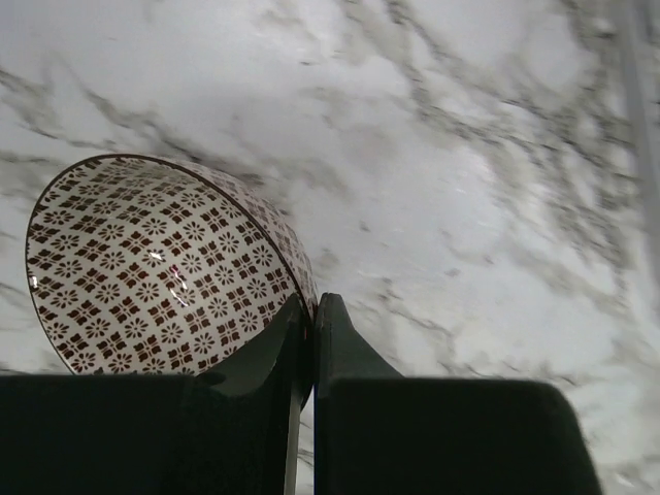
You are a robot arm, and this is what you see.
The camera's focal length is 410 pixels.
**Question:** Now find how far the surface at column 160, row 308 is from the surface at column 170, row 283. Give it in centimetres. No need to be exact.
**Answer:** 1 centimetre

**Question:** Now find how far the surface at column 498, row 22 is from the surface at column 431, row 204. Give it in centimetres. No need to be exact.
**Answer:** 8 centimetres

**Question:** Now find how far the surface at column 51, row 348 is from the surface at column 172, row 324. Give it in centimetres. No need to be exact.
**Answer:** 10 centimetres

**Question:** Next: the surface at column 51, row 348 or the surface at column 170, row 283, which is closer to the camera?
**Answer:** the surface at column 170, row 283

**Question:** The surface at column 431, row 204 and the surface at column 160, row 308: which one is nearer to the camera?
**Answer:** the surface at column 160, row 308

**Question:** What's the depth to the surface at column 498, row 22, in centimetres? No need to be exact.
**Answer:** 17 centimetres

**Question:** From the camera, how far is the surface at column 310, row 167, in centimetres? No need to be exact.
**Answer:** 19 centimetres

